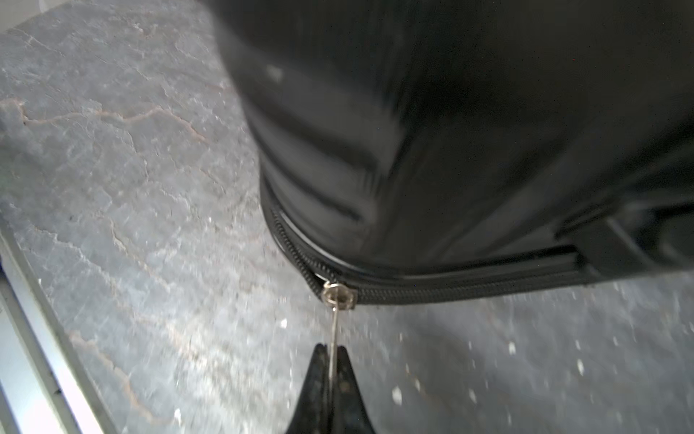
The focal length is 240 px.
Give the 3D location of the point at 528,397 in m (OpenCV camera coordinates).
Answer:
(0.143, 0.124, 0.179)

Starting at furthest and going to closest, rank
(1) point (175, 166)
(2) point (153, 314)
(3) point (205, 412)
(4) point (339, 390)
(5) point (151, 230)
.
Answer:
(1) point (175, 166) → (5) point (151, 230) → (2) point (153, 314) → (3) point (205, 412) → (4) point (339, 390)

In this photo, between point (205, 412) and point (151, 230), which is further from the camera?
point (151, 230)

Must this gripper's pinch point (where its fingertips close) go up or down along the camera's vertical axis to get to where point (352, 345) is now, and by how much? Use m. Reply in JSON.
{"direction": "down", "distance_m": 0.043}

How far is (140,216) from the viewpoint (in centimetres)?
22.9

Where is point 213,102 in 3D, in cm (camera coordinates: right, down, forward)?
(-14.2, -12.3, 28.1)

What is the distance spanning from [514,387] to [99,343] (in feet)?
1.045

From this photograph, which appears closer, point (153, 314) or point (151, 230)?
point (153, 314)

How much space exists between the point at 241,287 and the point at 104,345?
0.355 feet

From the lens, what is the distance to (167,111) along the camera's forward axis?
27.6 centimetres

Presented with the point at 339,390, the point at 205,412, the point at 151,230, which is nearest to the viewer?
the point at 339,390

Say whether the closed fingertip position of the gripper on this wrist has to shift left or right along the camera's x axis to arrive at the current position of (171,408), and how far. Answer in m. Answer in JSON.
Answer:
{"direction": "left", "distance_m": 0.119}

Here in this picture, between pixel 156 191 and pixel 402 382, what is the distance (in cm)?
27.0

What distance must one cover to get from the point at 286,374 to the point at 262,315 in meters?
0.045

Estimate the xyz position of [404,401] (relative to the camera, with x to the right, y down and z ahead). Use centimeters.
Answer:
(5.0, 12.5, 17.7)

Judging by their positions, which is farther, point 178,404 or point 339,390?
point 178,404

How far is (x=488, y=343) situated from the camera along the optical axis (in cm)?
19.2

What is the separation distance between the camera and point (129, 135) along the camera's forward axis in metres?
0.263

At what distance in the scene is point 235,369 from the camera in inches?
7.23

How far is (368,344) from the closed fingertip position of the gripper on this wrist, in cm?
10.7

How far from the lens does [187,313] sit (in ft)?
0.649

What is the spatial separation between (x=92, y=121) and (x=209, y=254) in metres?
0.212

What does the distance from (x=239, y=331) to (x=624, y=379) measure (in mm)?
297

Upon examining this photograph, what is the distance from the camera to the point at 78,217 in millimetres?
228

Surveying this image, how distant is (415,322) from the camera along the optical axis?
0.645 feet

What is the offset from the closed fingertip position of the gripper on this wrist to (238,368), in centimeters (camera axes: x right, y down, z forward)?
(-7.5, 5.6, 8.9)

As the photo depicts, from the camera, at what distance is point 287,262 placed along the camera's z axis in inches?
8.43
